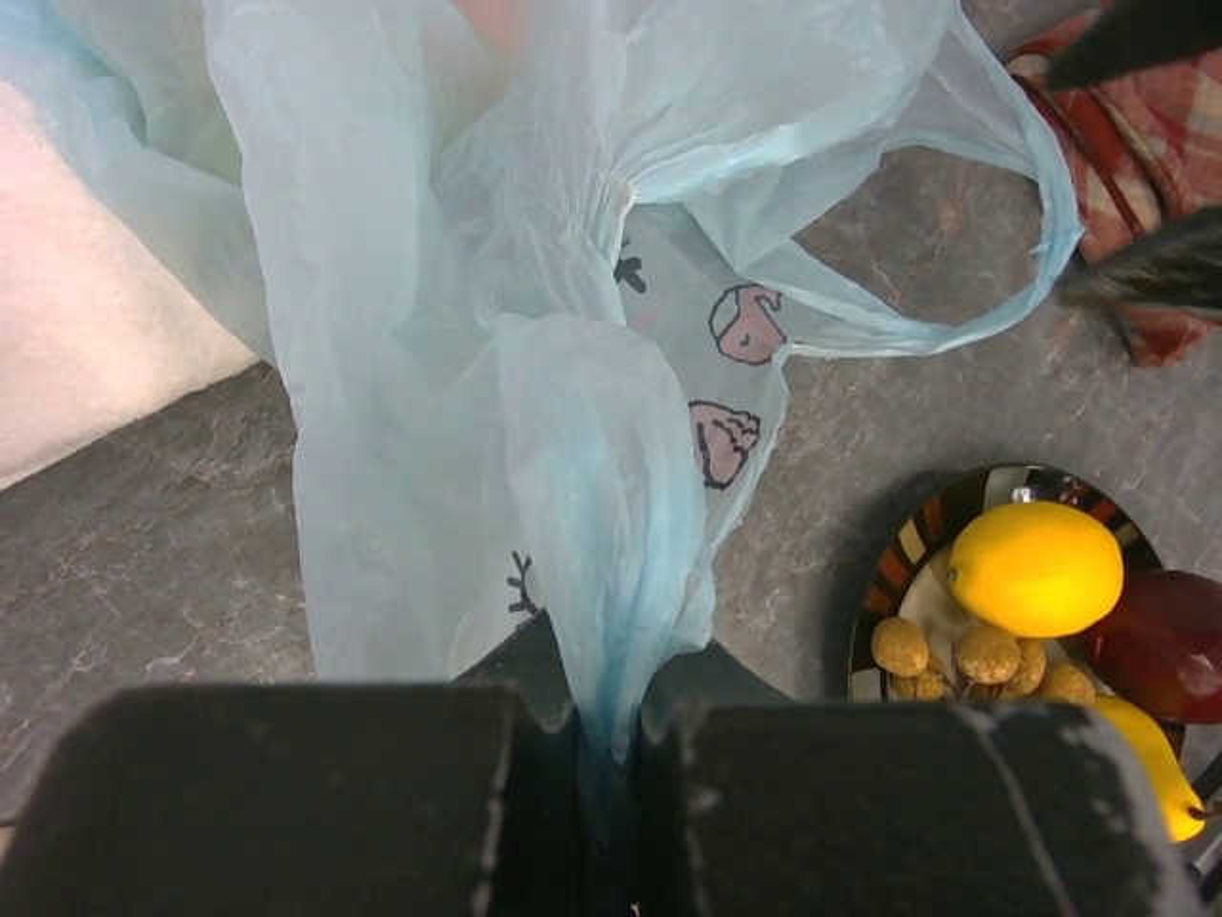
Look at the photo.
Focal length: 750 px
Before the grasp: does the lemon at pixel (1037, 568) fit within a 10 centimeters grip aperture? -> yes
